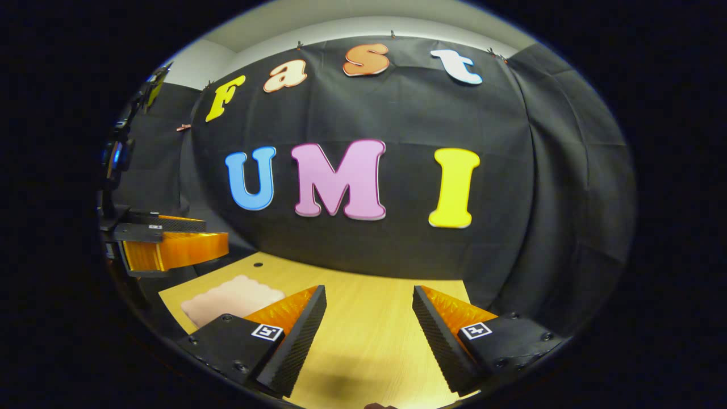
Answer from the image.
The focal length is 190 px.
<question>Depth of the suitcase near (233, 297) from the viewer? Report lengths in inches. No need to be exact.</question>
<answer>20in</answer>
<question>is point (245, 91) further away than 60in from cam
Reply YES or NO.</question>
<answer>NO</answer>
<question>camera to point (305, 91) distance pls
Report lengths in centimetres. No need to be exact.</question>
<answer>60cm</answer>
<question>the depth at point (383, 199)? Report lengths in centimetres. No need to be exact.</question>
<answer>63cm</answer>
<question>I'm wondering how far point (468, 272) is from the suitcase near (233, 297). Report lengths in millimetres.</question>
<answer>977mm</answer>
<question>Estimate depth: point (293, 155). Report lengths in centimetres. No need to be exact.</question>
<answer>66cm</answer>
